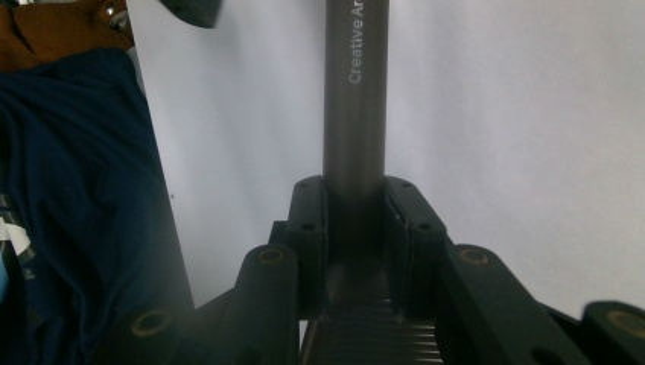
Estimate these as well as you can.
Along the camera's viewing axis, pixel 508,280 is 2.4 in out.
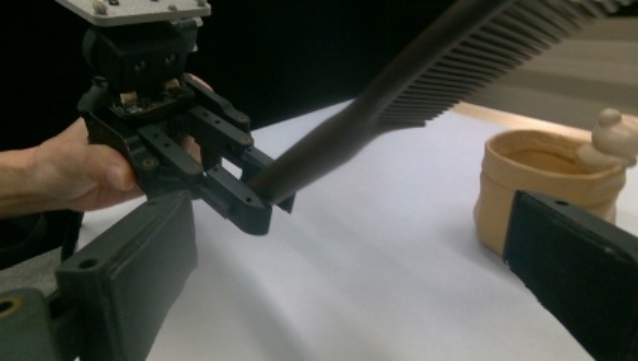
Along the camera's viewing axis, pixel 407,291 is 8.7 in out.
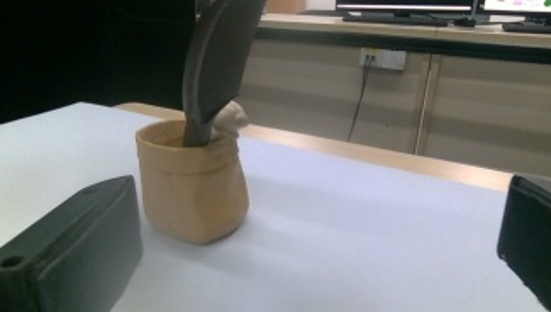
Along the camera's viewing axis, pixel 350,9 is 69.8 in out.
